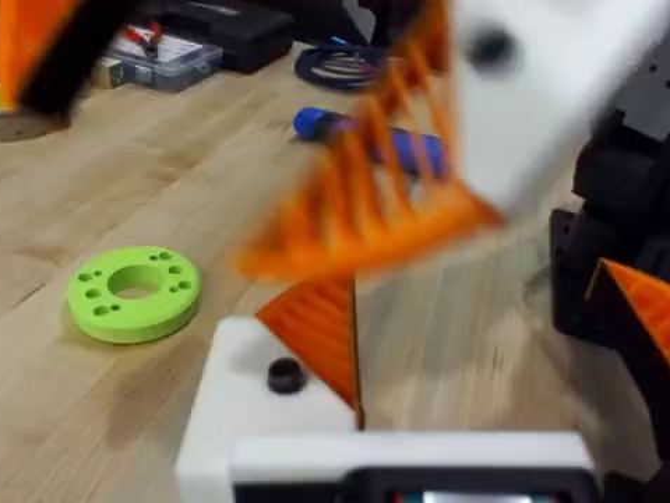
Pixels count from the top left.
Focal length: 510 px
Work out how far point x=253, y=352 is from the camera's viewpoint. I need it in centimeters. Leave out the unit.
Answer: 13.5
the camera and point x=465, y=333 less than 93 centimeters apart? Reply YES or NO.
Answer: YES.
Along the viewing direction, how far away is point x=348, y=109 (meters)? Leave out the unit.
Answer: 0.731
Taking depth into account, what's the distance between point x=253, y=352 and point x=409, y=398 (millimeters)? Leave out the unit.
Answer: 232
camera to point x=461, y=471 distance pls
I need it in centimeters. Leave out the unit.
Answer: 9.4
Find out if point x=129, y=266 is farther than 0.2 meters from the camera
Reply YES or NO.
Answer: YES.
